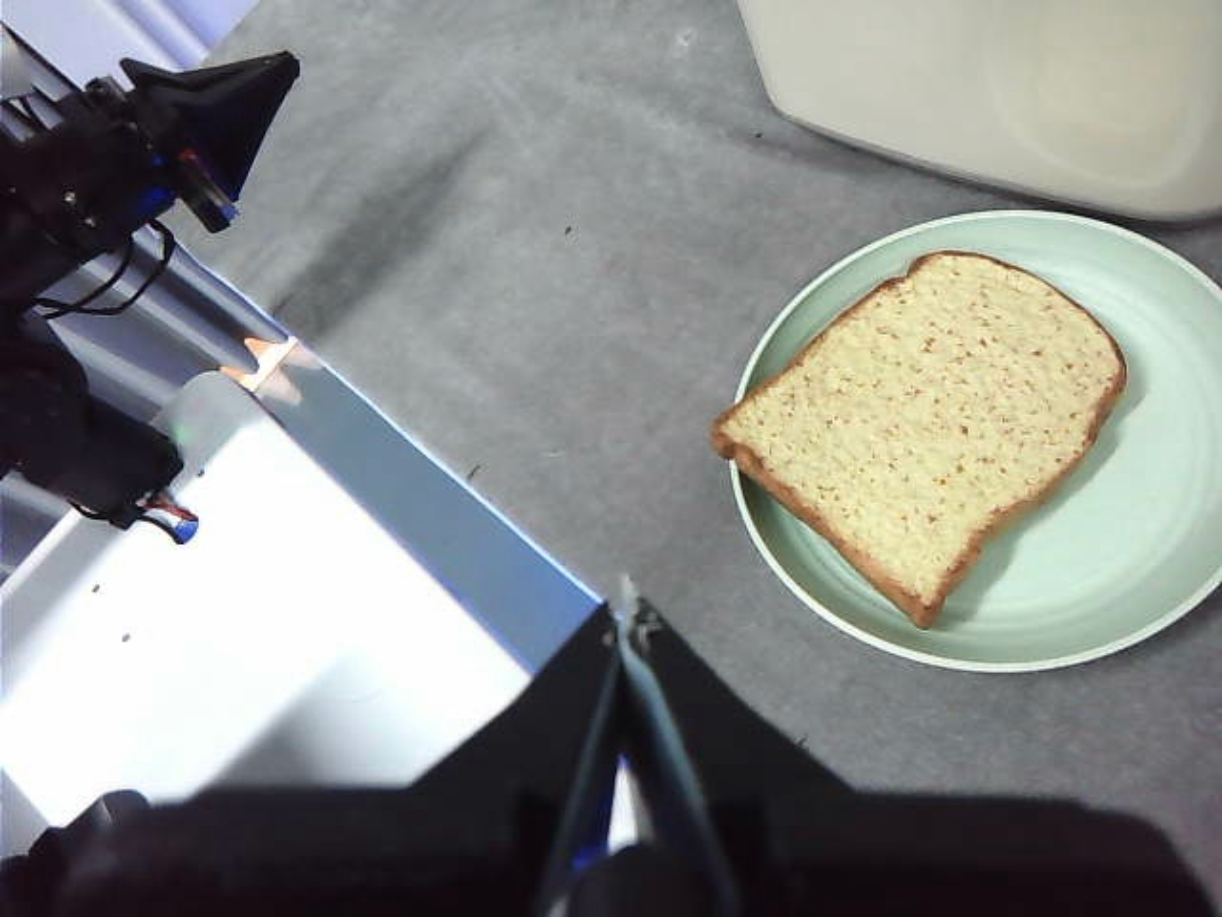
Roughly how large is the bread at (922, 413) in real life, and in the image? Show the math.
True span ≈ 14.0 cm
Edge pixels: (816, 530), (1043, 282)
Span in the image = √((1043 − 816)² + (530 − 282)²) = 336 px
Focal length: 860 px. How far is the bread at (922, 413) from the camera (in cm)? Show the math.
Distance from the camera = focal length × true span ÷ span in the image = 860 × 14.0 ÷ 336 = 35.8 cm
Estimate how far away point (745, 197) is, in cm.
46.1
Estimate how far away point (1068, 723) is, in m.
0.30
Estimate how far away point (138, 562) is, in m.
0.51
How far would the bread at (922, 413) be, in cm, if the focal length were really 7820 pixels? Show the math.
Distance from the camera = focal length × true span ÷ span in the image = 7820 × 14.0 ÷ 336 = 325.8 cm
